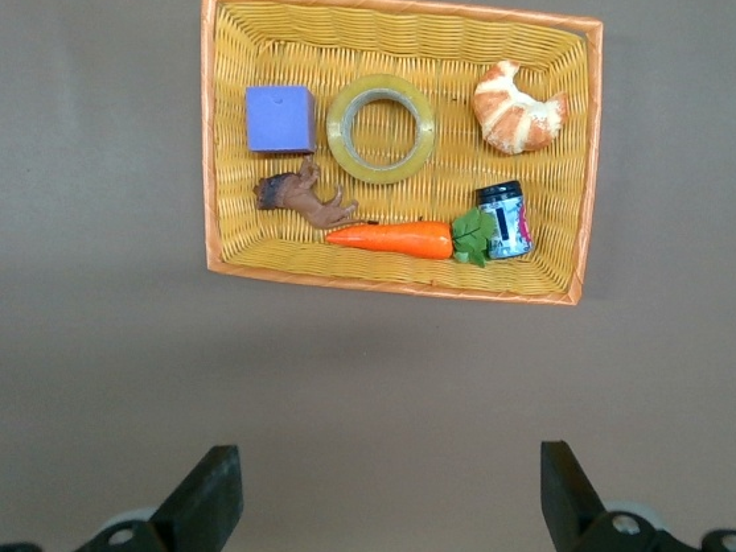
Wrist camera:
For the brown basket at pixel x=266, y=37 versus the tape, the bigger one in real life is the brown basket.
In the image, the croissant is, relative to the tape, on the right.
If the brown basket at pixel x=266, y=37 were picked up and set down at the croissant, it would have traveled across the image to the right.
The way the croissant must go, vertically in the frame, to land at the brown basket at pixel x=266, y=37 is up.
